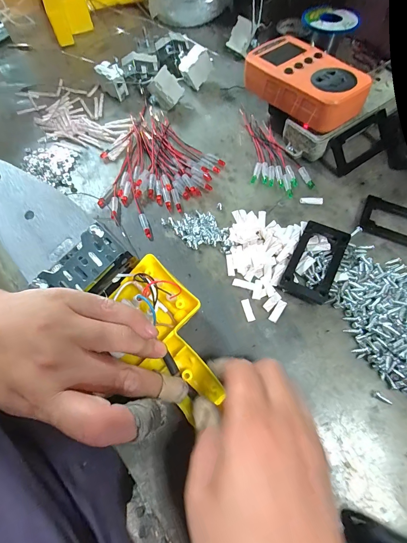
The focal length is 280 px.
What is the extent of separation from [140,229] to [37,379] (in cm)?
16.5

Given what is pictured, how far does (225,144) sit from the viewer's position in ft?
1.073

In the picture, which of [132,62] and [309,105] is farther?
[132,62]

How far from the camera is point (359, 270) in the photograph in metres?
0.246

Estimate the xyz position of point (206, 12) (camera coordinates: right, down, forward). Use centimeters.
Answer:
(0.4, -38.6, 41.0)

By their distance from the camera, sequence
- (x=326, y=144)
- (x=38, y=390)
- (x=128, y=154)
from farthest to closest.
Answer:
(x=128, y=154) > (x=326, y=144) > (x=38, y=390)

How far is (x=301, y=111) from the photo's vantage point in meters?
0.273

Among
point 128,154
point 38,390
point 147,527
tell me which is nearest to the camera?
point 38,390

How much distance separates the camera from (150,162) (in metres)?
0.316

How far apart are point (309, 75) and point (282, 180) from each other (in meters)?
0.099

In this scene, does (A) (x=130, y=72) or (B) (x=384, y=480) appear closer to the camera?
(B) (x=384, y=480)

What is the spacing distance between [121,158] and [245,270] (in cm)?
20.4

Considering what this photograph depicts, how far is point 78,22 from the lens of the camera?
0.421m

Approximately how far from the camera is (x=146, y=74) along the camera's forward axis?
14.00 inches

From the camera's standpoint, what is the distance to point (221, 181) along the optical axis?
304 mm

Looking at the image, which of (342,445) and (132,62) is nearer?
(342,445)

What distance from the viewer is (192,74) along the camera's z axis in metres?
0.346

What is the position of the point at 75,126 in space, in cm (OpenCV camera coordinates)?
(-16.1, -18.3, 34.7)

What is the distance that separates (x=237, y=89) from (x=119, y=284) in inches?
12.12

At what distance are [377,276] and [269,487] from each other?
194 mm

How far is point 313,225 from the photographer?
0.262 meters

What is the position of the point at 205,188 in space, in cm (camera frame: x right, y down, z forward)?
(0.2, -8.9, 29.5)

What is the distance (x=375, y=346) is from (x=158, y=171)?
0.269 metres
